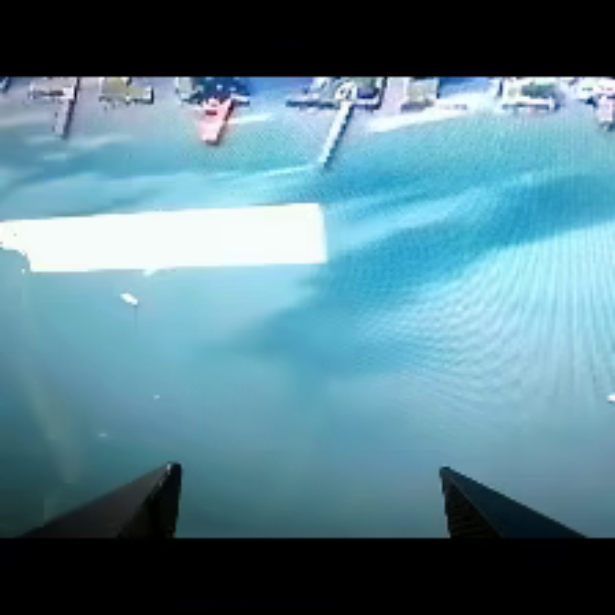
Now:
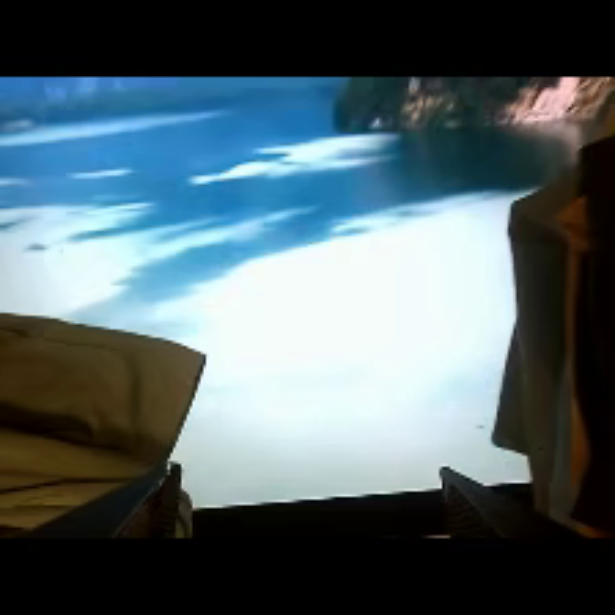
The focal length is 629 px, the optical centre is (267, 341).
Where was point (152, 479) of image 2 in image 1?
on the gripper
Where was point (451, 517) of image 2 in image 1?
on the gripper
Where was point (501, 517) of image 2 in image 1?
on the gripper
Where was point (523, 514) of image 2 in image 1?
on the gripper
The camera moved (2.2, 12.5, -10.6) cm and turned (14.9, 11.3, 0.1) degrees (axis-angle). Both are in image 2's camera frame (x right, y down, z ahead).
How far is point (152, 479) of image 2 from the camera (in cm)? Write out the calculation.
Same point in image 1: it moves with the camera, so can't triangulate
Estimated depth ≈ 17.6 cm
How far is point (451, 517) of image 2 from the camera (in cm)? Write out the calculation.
Same point in image 1: it moves with the camera, so can't triangulate
Estimated depth ≈ 18.0 cm
